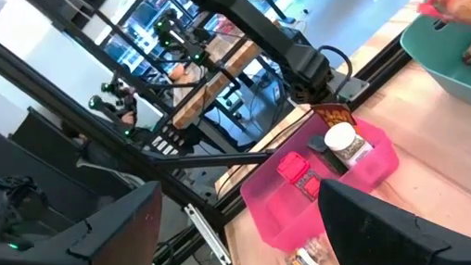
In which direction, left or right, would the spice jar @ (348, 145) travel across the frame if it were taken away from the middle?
right
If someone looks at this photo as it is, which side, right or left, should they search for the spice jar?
right
